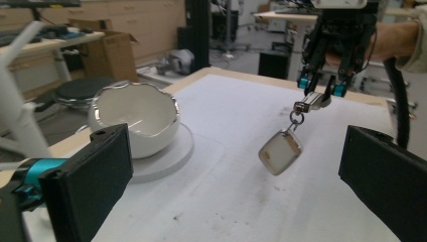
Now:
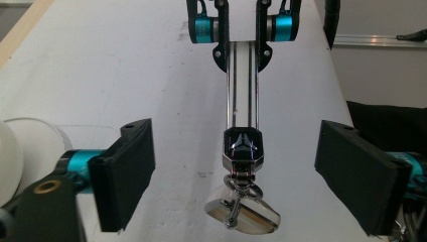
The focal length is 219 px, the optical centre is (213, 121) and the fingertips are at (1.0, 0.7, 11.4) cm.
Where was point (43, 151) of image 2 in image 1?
[180, 140]
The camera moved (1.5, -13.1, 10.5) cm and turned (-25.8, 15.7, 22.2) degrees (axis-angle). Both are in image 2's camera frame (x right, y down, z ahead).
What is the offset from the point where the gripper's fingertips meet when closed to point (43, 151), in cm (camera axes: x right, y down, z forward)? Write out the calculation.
In image 1: (180, 140)
Lens distortion: small
Corrected for the turn = (180, 140) rotated by (25.8, -15.7, -22.2) degrees = (102, 63)
Disparity in y = 63 - 151 = -88 px
Pixels from centre = 63 - 121 = -58 px
Depth = (focal length · move down - pixels from centre · move ahead) / disparity = (219 · (-13.1) - (-58) · 10.5) / (-88) = (-2868.9 - (-609)) / (-88) = -2259.9 / (-88) = 25.7 cm
Right of the camera ≈ -20.1 cm
Down from the camera ≈ 3.6 cm
From the fingertips = (right, down, depth) - fingertips = (-20.1, 3.6, 25.7) - (1.0, 0.7, 11.4) = (-21.1, 2.9, 14.3) cm
Is that point where the fingertips would close? no
